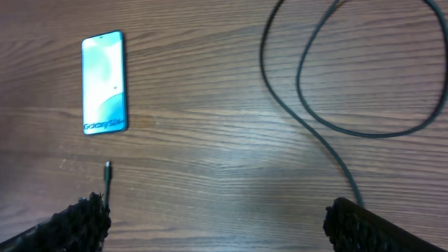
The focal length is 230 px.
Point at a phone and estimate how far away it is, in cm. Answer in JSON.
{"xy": [105, 109], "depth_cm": 34.2}
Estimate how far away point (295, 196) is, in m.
0.281
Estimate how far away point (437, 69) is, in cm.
26.1
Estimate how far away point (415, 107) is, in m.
0.262
